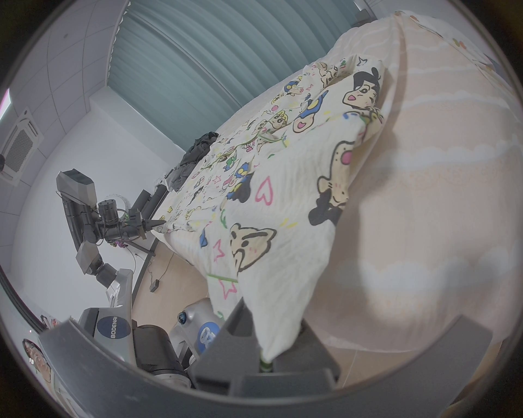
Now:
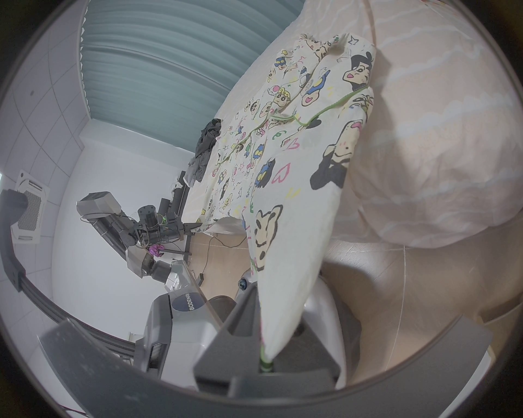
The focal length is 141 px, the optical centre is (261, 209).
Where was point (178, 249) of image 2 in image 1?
[142, 246]
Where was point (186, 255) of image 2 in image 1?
[150, 254]
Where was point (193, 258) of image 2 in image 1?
[156, 260]
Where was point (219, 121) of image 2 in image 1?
[216, 135]
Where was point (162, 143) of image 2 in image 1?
[162, 135]
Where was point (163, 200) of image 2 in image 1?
[143, 192]
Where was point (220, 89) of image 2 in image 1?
[232, 102]
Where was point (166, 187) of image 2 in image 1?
[151, 180]
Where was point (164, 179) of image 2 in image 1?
[153, 171]
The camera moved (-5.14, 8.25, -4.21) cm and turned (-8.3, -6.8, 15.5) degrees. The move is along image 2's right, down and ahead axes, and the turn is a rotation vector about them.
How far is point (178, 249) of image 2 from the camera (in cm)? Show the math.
In image 1: (142, 246)
Lens distortion: too large to triangulate
Depth: about 248.9 cm
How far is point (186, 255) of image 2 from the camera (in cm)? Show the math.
In image 1: (150, 254)
Lens distortion: too large to triangulate
Depth: about 248.7 cm
